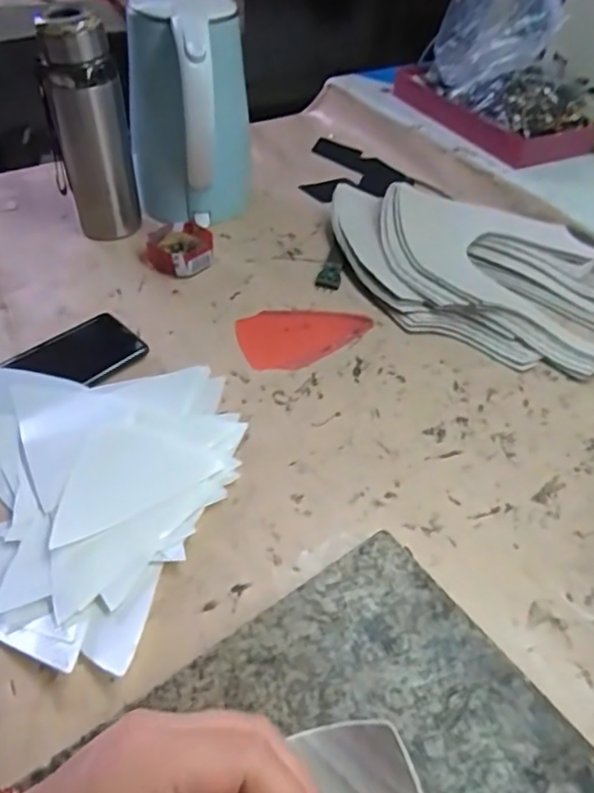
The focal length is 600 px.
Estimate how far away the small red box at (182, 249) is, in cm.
68.6
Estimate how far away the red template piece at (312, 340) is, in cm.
61.5
